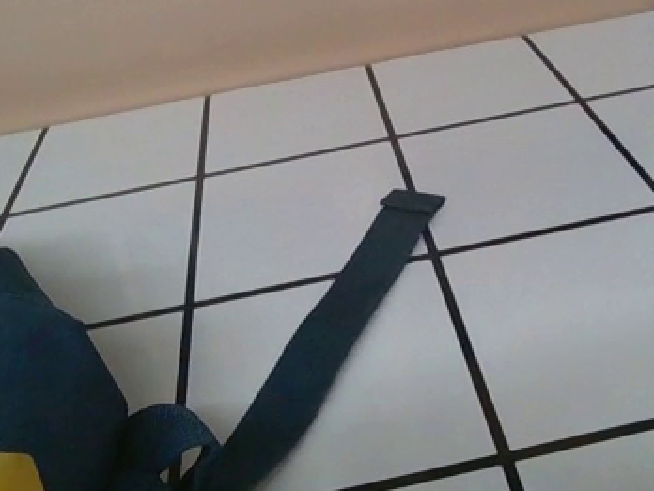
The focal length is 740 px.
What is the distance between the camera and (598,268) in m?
0.273

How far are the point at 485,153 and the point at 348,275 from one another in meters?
0.103

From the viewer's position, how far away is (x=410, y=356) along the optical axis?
25.6cm

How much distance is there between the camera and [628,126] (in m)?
0.347

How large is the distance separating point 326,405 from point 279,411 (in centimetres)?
1.5

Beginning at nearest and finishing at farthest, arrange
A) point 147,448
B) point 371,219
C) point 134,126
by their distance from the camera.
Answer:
point 147,448 → point 371,219 → point 134,126

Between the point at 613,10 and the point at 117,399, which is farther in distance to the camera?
the point at 613,10

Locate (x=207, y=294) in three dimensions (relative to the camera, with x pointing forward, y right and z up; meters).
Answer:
(0.305, -0.047, -0.019)

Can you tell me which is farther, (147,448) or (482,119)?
(482,119)

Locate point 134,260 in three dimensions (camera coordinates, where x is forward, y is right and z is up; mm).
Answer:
(332, -83, -6)

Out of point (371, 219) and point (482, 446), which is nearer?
point (482, 446)

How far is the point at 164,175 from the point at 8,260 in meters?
0.148

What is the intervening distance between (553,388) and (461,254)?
7.7 cm

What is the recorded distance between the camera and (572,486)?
0.672 ft

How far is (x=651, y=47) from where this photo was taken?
410 millimetres

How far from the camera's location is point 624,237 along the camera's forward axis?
0.284 m

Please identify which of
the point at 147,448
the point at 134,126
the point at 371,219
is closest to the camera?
the point at 147,448

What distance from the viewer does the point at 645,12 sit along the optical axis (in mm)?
482

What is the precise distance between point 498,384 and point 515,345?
0.060 feet

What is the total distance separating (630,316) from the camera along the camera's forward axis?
9.85 inches

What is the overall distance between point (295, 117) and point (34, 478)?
33.3 cm

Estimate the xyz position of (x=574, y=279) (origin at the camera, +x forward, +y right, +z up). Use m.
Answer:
(0.271, 0.092, -0.013)

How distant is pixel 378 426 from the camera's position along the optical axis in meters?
0.235
